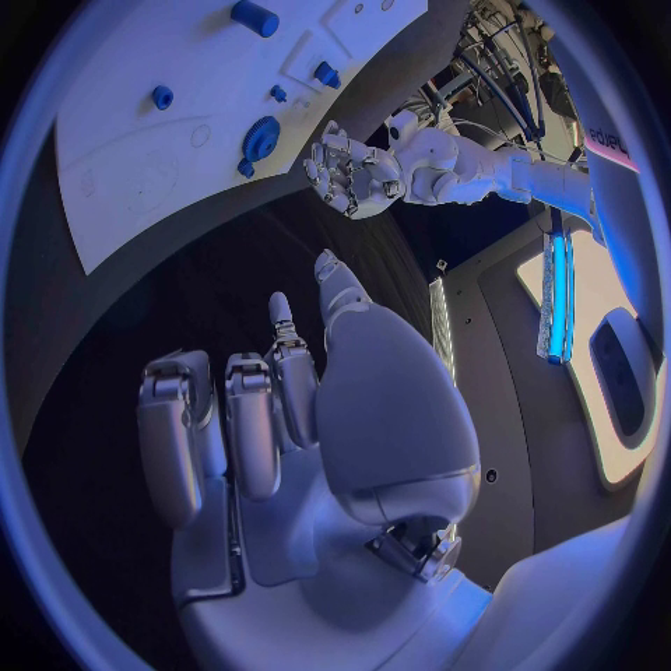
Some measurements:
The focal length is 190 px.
### How far off is point <473, 380> from whoever took this picture?
1.36 metres

### How far back from the lens is point <464, 239>?
2.19 metres

### I need to know which of point <485, 443> and point <421, 224> is farther from the camera.
Point <421, 224>

### How far is point <473, 380> from point <421, 224>?
1.89 metres

### Could you check if point <473, 386> is closer to the camera than 3 metres? True or false?
True

### What's the distance between point <448, 301> and point <487, 380>?
1.15 metres

